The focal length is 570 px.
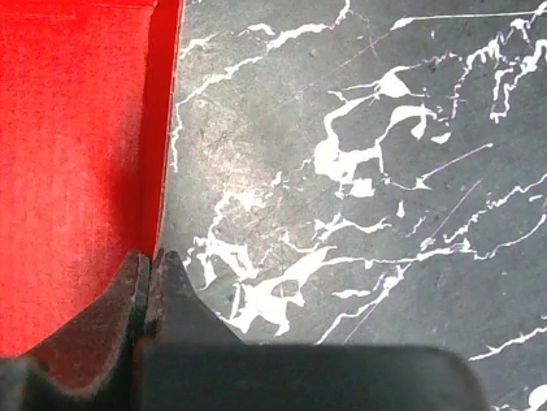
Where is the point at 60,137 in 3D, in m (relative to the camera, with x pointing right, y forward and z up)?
(-0.063, 0.158, 0.020)

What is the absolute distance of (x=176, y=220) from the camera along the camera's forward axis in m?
0.178

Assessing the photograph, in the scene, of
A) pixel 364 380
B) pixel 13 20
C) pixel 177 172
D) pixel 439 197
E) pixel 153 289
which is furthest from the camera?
pixel 439 197

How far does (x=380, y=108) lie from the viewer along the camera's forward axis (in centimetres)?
18.8

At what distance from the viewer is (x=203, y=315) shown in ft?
0.314

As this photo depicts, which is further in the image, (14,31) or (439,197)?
(439,197)

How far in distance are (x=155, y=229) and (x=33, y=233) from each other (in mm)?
37

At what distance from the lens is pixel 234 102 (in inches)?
6.94

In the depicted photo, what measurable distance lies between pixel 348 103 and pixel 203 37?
0.051 meters

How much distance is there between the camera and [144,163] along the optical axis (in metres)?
0.164

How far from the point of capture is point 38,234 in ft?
0.529

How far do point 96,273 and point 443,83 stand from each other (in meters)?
0.126

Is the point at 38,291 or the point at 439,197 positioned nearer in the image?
the point at 38,291

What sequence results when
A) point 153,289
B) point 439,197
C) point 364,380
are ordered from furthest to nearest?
1. point 439,197
2. point 153,289
3. point 364,380

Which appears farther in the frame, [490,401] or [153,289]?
[490,401]

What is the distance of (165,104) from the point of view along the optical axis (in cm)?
15.9

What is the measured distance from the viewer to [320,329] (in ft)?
0.646

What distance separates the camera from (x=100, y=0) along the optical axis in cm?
15.3

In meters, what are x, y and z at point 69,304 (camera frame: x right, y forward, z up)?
(-0.063, 0.166, -0.031)

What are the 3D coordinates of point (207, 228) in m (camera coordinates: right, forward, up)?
(-0.022, 0.181, -0.007)

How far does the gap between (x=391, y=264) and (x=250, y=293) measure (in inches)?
1.93

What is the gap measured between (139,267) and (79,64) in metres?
0.069

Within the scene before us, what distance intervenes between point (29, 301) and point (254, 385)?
151 mm
